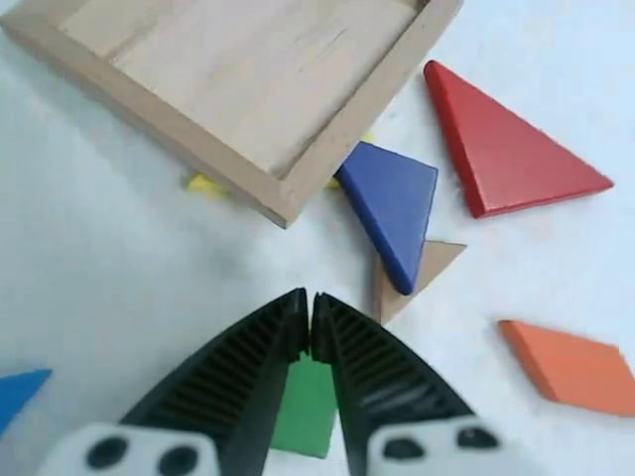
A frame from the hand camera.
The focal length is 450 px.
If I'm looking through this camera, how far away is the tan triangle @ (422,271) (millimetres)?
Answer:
approximately 160 millimetres
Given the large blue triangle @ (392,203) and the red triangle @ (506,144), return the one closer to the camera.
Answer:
the large blue triangle
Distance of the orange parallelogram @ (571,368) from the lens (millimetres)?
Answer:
approximately 165 millimetres
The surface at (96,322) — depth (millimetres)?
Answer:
approximately 138 millimetres
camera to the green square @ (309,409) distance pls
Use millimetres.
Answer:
approximately 138 millimetres
